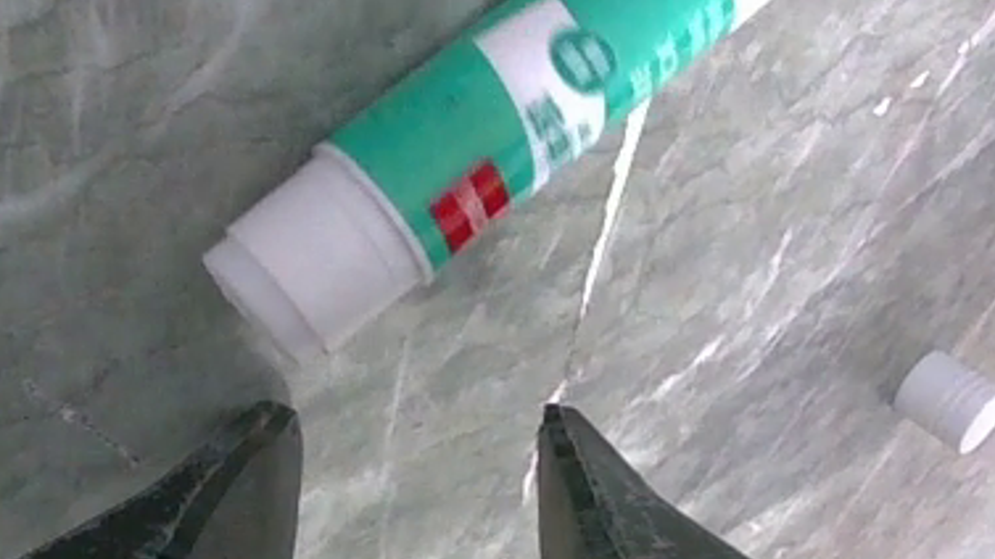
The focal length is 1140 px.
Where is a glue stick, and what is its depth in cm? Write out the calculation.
Position in the image: (518, 125)
Edges: (458, 40), (564, 168)
Size in the image = sqrt((564 - 458)^2 + (168 - 40)^2) = 166 px
Physical size: about 1.9 cm
Distance from the camera = focal length * physical size / size in the image = 1140 * 1.9 / 166 = 13.0 cm
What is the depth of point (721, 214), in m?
0.195
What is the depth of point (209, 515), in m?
0.103
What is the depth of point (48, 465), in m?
0.131
